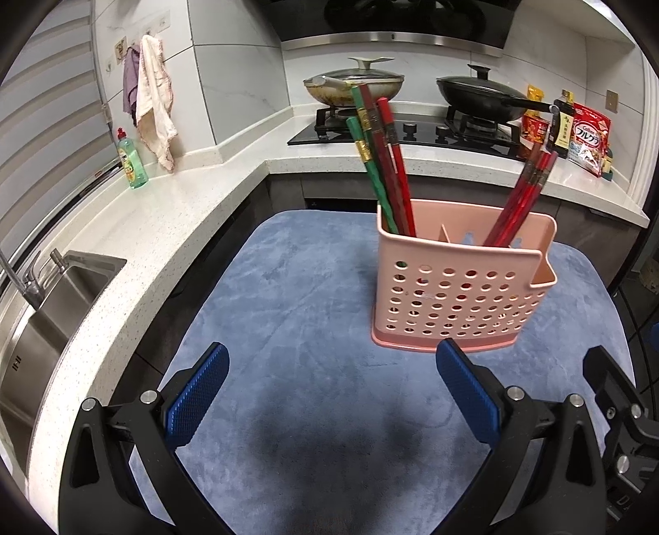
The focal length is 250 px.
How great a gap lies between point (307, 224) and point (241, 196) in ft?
0.565

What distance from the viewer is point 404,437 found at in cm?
19.1

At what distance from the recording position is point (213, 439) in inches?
7.68

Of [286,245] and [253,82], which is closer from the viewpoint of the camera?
[286,245]

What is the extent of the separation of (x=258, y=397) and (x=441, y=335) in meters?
0.199

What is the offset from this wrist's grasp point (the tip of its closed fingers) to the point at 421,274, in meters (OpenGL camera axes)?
(0.071, 0.029, -0.057)

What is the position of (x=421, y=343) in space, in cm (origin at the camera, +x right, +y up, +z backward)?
(9.7, -8.2, -25.1)

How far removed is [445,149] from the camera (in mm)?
540

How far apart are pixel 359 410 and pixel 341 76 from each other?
2.486 ft

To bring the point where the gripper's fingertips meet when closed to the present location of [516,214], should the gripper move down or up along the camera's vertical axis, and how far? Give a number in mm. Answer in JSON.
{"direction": "up", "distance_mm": 82}

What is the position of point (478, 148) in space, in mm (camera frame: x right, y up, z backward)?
(391, 314, -535)

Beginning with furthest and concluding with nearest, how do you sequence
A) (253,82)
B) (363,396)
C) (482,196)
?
(253,82) > (482,196) > (363,396)

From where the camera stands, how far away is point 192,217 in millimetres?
403

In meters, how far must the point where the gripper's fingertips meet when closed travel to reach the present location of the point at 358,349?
0.149

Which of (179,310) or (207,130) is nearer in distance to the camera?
(179,310)

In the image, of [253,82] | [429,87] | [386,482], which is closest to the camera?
[386,482]

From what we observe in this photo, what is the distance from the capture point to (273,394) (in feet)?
0.766

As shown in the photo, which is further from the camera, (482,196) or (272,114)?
(272,114)

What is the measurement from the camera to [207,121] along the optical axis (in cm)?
52.1

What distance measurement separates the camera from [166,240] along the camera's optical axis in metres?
0.361

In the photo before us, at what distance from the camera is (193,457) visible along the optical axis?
0.584 ft

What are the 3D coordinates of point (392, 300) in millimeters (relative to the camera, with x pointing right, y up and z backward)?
(55, -29, -220)

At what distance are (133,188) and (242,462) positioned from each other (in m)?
0.885

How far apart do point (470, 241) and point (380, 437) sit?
0.207 m

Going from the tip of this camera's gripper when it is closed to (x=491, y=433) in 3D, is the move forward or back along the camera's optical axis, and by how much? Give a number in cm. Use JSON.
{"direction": "back", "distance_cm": 7.9}

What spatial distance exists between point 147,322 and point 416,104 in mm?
1109

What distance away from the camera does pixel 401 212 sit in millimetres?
210
